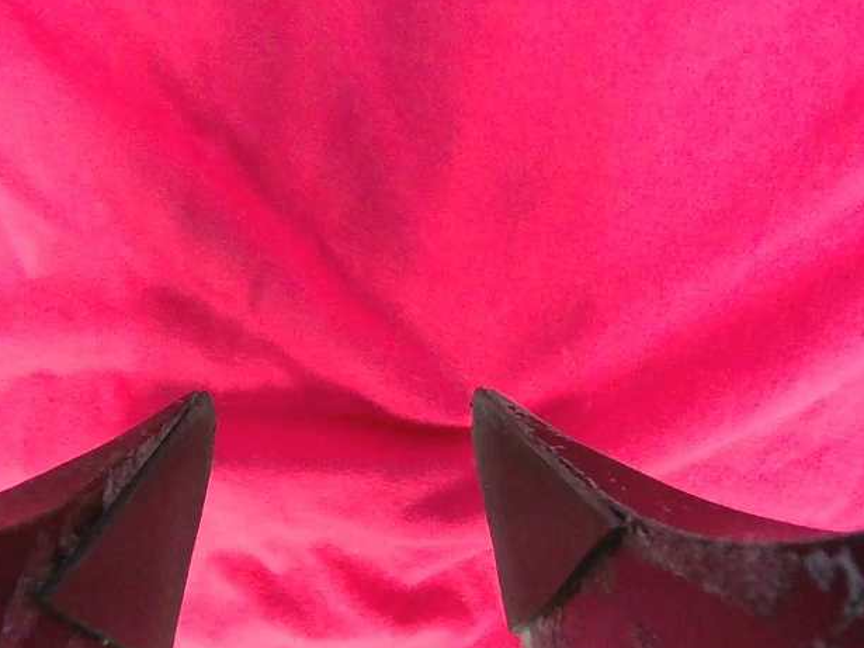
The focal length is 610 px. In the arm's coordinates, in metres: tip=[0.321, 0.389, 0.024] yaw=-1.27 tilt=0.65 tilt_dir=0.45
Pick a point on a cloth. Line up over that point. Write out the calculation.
Cloth: pixel (349, 203)
Spot straight below the gripper: (348, 385)
Error right in the picture ≈ 0.000 m
Error up in the picture ≈ 0.048 m
Picture right, in the arm's axes = (cos(yaw), sin(yaw)) = (cos(-1.27), sin(-1.27)) = (0.296, -0.955)
Picture up, in the arm's axes = (-sin(yaw), cos(yaw)) = (0.955, 0.296)
Move = error right · picture right + error up · picture up = 0.000 · (0.296, -0.955) + 0.048 · (0.955, 0.296) = (0.046, 0.014) m
New position = tip + move = (0.321, 0.389) + (0.046, 0.014) = (0.367, 0.403) m
Distance to move = √(0.046² + 0.014²) = 0.048 m
Lined up already (within 0.02 m)? 0.048 ≥ 0.02, so no
